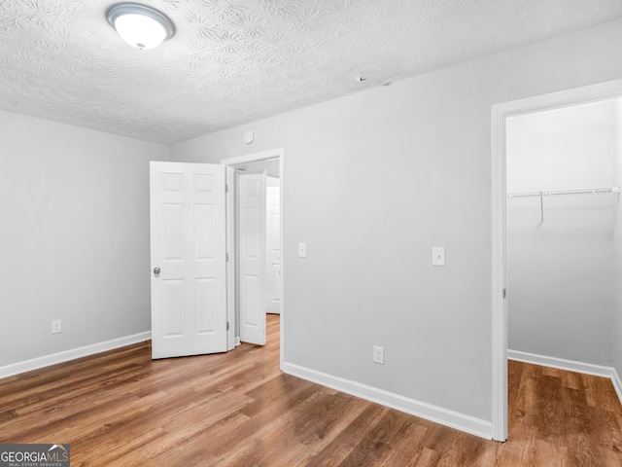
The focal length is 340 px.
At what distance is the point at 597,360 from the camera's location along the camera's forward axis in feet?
10.3

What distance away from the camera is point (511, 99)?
6.98 feet

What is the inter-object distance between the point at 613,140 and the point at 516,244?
122 centimetres

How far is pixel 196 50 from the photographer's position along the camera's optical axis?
6.92 ft

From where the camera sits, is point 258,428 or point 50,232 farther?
point 50,232

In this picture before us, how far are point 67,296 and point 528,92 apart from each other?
451 centimetres

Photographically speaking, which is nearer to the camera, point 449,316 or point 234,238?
point 449,316

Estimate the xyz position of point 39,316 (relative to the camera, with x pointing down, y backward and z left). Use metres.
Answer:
(0.84, -3.43, 2.75)

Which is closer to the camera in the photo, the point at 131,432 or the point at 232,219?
the point at 131,432

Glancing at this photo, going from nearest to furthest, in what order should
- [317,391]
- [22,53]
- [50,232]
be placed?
[22,53], [317,391], [50,232]

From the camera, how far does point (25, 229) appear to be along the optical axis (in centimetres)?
336

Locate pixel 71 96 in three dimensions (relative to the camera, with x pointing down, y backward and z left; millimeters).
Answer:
(-1157, -2867, 2031)

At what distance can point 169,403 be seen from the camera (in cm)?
264

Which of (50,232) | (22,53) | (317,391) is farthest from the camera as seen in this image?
(50,232)

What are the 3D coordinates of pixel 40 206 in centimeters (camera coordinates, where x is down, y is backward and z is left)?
(-27, -345, 276)

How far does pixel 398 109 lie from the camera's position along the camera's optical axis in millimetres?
2572

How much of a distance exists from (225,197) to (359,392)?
244 centimetres

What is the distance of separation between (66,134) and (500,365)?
452cm

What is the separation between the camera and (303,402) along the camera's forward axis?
2.67 metres

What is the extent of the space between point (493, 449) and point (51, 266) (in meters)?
4.21

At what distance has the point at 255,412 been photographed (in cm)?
252

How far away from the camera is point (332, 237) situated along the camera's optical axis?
116 inches

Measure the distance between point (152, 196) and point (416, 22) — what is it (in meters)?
2.98
